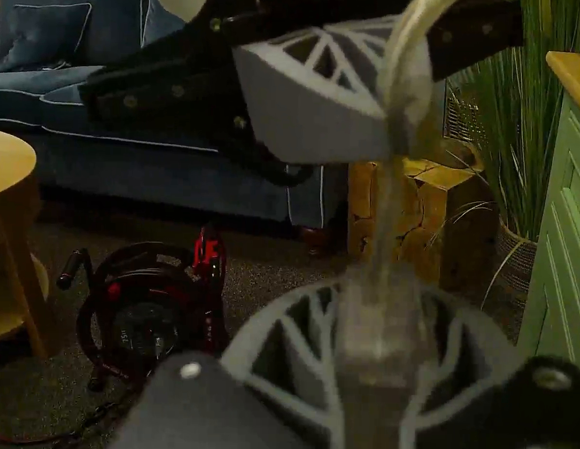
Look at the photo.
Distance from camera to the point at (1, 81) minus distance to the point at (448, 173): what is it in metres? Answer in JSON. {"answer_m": 0.51}
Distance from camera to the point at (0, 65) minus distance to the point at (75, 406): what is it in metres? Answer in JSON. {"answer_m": 0.99}
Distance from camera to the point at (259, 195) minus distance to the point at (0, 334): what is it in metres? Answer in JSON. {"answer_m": 0.33}
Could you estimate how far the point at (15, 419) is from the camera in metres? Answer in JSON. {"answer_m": 1.05}
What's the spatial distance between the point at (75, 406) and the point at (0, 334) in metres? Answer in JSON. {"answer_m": 0.27}
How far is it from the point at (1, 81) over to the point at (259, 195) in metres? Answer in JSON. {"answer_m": 1.15}
